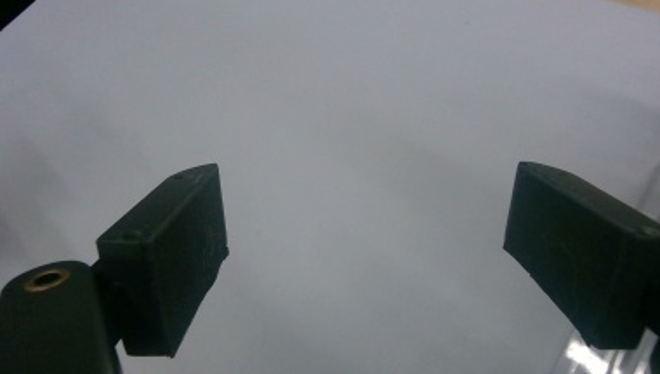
Work out how far the spot at (485,235) is from the spot at (325,197).
a: 9.3 cm
b: 4.5 cm

a

Quick one: depth of the spot at (412,227)?
a: 36.1 cm
b: 20.9 cm
c: 62.3 cm
d: 12.1 cm

b

Where along the depth axis is the spot at (485,235), counting from the camera?
a: 9.2 cm
b: 4.3 cm
c: 19.6 cm
d: 2.0 cm

c

If you measured straight from the spot at (466,150) to the spot at (412,227) with a ruler, what would you get?
a: 5.6 cm
b: 3.0 cm
c: 1.6 cm

a

From this vantage point, how far off is the spot at (200,155)?
a: 14.4 cm
b: 26.9 cm

b

